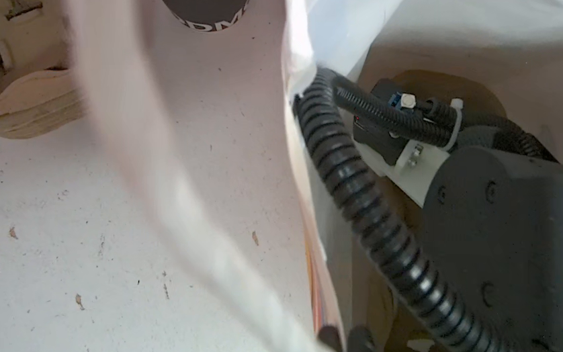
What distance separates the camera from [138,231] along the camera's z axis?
0.350m

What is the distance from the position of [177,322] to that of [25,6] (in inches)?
8.86

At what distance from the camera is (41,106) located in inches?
10.44

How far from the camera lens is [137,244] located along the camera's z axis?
1.144 feet

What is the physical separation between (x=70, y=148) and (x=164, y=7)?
0.122 metres

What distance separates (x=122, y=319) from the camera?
0.345 meters

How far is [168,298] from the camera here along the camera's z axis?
1.137ft

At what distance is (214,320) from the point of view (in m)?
0.346

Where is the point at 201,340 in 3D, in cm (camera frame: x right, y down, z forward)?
(-5.2, 10.4, 34.5)

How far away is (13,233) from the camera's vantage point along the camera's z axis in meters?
0.347

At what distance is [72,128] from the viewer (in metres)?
0.353

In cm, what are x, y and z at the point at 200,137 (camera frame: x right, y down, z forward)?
(-6.0, -3.0, 35.6)

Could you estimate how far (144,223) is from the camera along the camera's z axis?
350mm

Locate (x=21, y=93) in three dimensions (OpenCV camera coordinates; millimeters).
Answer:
(-139, -44, 261)
